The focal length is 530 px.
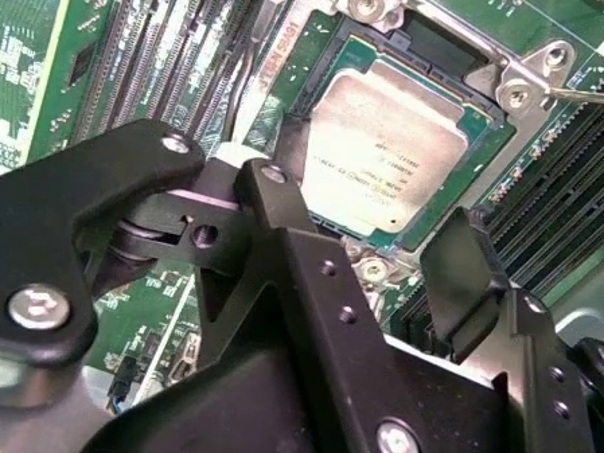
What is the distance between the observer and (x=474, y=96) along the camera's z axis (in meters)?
0.139

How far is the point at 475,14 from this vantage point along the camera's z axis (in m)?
0.130

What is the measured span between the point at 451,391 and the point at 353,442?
0.030 metres

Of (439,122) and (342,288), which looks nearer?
(342,288)

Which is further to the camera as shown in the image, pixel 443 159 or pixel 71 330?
pixel 443 159

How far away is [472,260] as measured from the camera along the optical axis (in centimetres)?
12.4

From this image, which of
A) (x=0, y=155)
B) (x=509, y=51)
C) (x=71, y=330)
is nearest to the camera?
(x=71, y=330)

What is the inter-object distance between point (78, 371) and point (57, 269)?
0.043 ft

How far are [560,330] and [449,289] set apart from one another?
0.261 feet

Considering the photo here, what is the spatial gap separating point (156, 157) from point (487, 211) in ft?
0.349

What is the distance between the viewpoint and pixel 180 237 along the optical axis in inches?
4.19

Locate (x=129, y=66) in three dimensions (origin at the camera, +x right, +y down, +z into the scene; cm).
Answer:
(-4.5, -4.2, 14.1)

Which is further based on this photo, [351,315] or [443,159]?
[443,159]

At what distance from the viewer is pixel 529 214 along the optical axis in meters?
0.162

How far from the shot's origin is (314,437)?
0.215ft

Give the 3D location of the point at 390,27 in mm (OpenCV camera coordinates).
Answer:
(22, -50, 131)

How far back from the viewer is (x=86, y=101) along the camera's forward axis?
5.72 inches

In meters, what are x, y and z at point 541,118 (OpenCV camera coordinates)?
(0.066, -0.030, 0.143)

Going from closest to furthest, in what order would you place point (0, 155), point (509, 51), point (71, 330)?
point (71, 330), point (509, 51), point (0, 155)

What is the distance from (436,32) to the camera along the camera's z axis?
0.132 meters

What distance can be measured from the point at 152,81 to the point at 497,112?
9.3cm

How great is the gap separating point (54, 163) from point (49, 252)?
0.83 inches

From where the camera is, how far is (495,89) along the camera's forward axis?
0.138 meters
